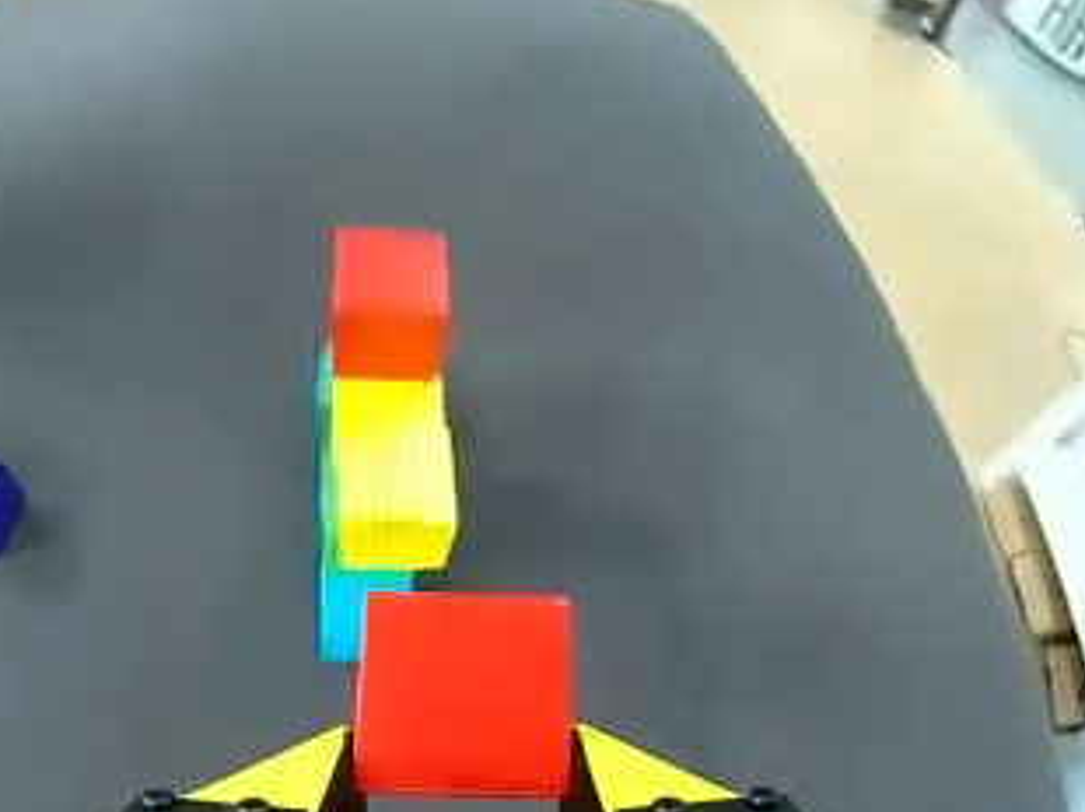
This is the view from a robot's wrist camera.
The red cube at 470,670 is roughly 0.029 meters across.
